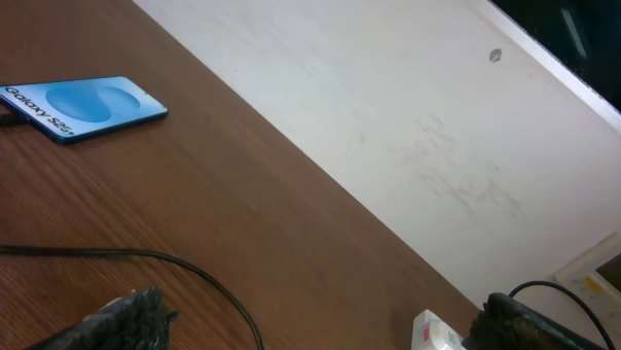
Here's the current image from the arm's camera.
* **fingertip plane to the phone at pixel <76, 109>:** 10.2 inches
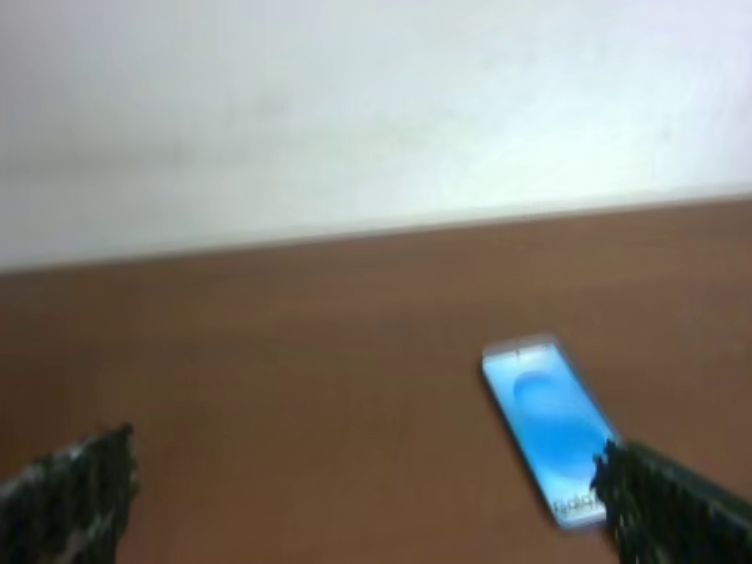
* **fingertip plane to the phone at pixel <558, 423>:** 9.7 inches
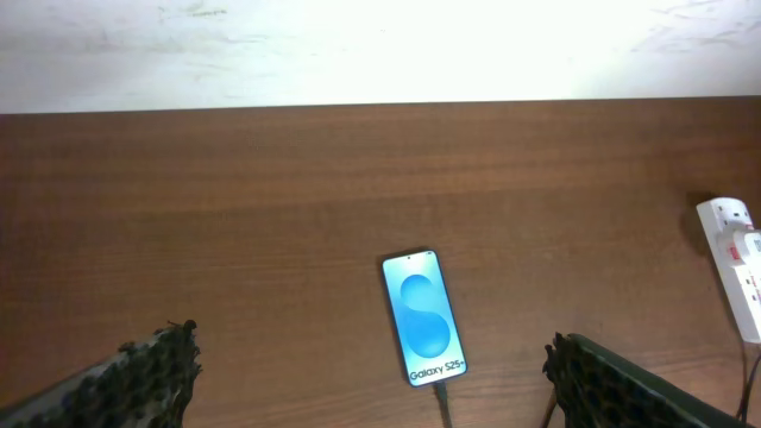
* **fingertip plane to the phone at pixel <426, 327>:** 11.8 inches
